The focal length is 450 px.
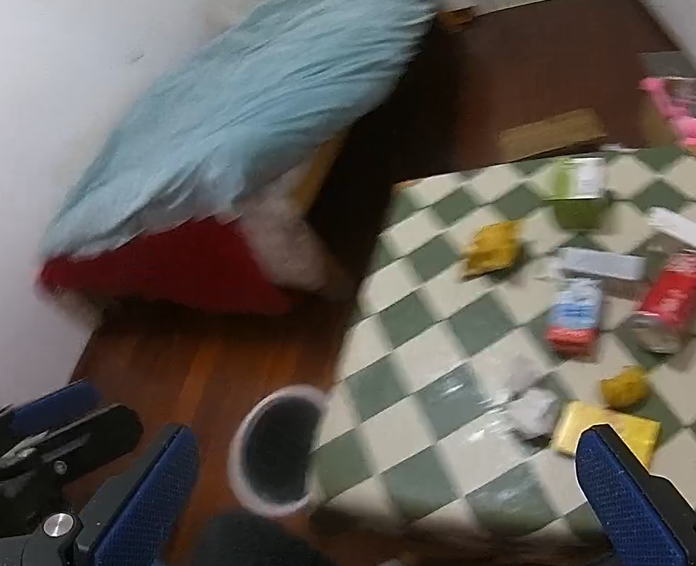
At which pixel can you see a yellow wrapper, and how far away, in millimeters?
(493, 247), 546 millimeters

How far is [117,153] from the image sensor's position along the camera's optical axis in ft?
6.00

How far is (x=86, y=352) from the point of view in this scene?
6.310ft

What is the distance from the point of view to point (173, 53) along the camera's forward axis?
244.7 centimetres

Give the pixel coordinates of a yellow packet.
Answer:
(628, 428)

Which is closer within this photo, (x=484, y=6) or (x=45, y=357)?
(x=45, y=357)

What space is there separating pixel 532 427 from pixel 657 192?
14.99 inches

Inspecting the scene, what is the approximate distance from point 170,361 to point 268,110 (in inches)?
39.37

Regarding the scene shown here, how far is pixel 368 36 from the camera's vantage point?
1.31m

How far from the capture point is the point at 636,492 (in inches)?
2.74

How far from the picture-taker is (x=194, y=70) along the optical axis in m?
2.03

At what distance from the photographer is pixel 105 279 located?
1.57m

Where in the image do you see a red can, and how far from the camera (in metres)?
(673,299), 0.361 metres

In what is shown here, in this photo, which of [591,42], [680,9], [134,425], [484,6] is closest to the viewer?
[134,425]

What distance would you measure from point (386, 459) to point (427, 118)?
5.024 ft

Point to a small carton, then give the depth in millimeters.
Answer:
(574, 313), 444 millimeters

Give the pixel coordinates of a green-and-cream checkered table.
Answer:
(427,313)

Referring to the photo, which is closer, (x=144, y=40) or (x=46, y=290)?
(x=46, y=290)

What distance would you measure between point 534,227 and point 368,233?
88.8 cm

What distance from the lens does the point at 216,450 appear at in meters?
1.20

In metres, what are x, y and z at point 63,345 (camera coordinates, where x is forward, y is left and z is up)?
(1.848, 1.370, -0.283)

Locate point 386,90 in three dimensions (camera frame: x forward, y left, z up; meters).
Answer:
(1.237, -0.105, 0.561)

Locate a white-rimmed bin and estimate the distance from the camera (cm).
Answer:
[277,449], 88.1 cm
